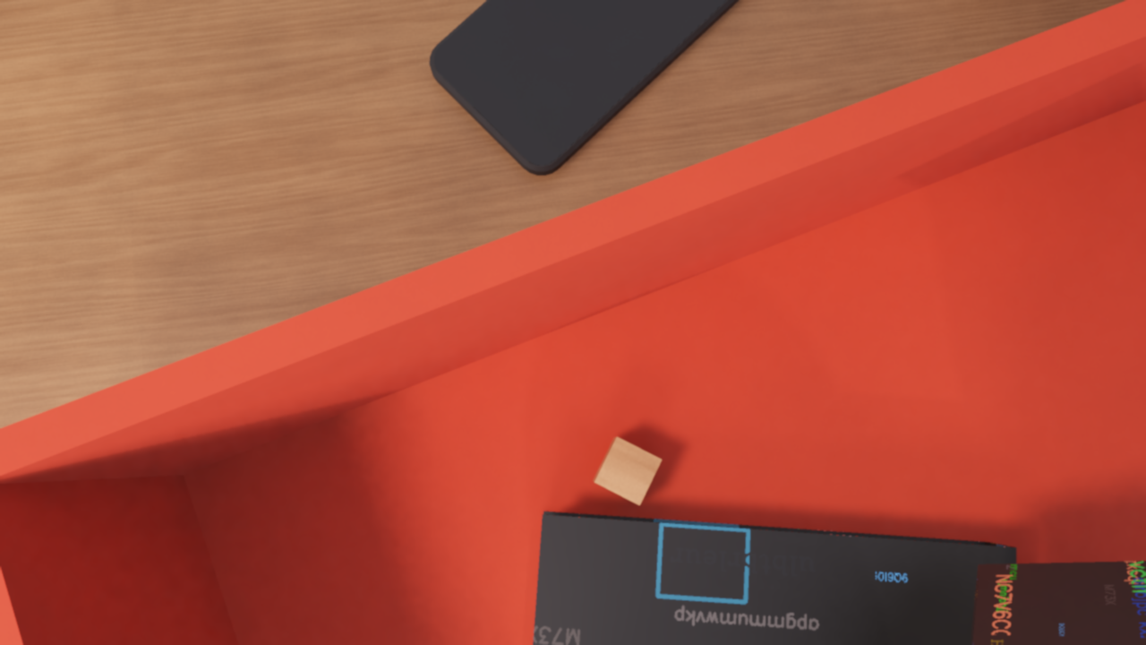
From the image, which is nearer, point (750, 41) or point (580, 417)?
point (580, 417)

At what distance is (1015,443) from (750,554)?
0.114 meters

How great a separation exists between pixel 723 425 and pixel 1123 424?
151 millimetres

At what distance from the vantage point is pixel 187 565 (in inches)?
11.92

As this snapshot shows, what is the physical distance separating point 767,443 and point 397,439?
0.138 metres

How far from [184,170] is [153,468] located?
0.407 feet

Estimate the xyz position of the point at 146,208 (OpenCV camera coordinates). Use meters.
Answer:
(-0.166, -0.044, 0.345)

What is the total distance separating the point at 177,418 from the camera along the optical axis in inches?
8.95

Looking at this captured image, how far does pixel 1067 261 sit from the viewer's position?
34.3cm

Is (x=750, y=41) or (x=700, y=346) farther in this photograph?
(x=750, y=41)

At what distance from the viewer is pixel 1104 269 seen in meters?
0.343

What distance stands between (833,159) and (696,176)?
0.037 m

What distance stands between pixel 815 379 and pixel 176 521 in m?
0.236

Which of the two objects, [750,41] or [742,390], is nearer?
[742,390]

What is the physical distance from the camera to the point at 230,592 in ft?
1.054

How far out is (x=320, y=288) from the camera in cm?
34.1

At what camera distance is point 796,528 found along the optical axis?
32.7 centimetres

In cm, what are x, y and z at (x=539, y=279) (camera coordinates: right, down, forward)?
(-0.9, -1.1, 23.3)

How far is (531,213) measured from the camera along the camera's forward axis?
1.138 feet

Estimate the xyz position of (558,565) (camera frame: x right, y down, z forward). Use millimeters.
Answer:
(-5, 83, 303)

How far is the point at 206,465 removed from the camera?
1.069 ft
